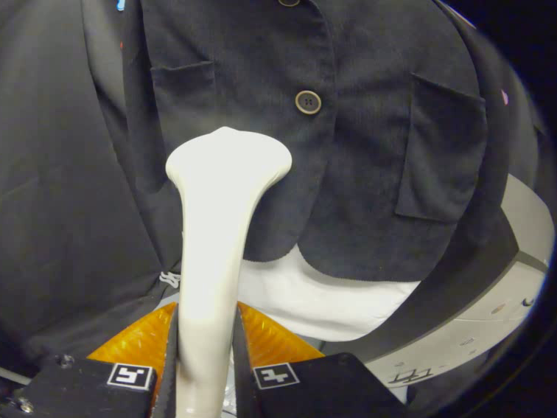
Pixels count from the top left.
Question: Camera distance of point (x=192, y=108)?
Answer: 21 cm, roughly.

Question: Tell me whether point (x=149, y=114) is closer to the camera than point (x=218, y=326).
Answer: no

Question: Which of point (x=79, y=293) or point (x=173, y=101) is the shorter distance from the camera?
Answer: I'd say point (x=173, y=101).

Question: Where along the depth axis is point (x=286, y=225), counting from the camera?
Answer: Approximately 25 cm.

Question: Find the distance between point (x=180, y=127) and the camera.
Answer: 23 cm or so.

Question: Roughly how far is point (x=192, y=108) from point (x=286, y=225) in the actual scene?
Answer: That's roughly 17 cm.

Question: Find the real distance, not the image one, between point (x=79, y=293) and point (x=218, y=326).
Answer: 107 cm

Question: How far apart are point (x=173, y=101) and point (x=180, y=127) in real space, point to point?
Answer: I'd say 4 cm.

